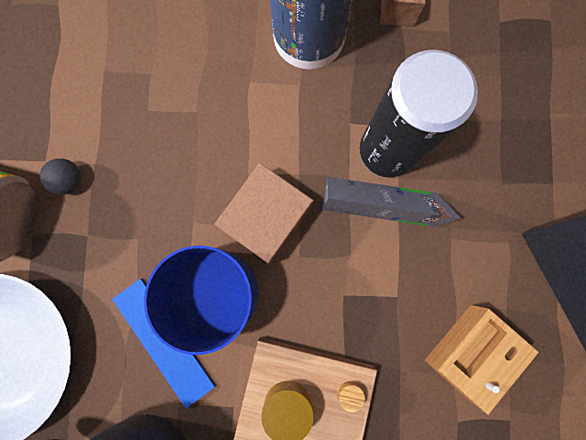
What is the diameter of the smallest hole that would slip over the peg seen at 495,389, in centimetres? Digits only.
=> 0.5
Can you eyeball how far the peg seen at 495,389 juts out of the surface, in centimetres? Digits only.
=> 1.2
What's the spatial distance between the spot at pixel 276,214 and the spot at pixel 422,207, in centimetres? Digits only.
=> 11.5
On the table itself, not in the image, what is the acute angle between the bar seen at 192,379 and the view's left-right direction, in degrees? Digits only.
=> 54
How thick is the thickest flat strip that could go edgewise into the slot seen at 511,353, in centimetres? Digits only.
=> 0.6
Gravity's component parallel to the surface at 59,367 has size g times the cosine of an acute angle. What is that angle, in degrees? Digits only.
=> 50
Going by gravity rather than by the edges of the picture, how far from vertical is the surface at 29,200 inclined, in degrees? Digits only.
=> 0
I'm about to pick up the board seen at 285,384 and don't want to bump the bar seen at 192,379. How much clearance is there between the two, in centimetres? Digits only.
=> 2.7
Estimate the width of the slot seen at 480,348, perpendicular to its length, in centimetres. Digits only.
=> 1.7
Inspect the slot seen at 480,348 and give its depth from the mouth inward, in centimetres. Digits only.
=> 1.6
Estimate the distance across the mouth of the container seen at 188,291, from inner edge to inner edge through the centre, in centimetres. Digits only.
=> 7.5
